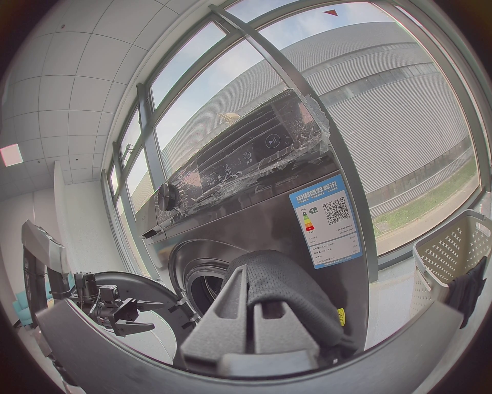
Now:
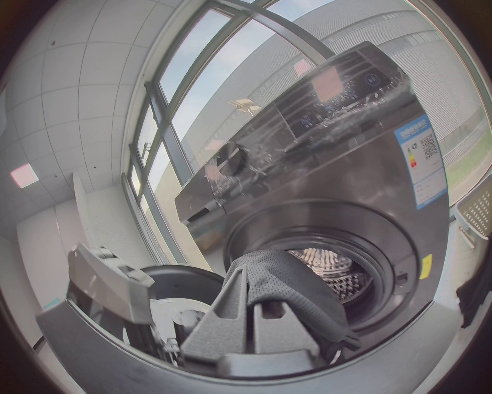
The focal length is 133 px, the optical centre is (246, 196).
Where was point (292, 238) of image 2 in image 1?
[211, 268]
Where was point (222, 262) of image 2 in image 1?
[169, 277]
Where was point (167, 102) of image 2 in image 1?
[154, 108]
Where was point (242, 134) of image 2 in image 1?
[175, 177]
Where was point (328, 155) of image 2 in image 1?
[226, 210]
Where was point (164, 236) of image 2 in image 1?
[136, 240]
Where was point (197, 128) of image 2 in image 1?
[177, 140]
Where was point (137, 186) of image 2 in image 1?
[115, 185]
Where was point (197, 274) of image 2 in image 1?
[146, 284]
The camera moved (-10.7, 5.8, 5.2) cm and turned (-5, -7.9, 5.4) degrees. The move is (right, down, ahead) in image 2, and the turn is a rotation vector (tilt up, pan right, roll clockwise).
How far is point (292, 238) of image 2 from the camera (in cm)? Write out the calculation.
Same point in image 1: (211, 268)
Lens distortion: too large to triangulate
Depth ≈ 22.4 cm
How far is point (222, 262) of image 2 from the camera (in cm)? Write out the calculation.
Same point in image 1: (169, 277)
Lens distortion: too large to triangulate
Depth ≈ 35.4 cm
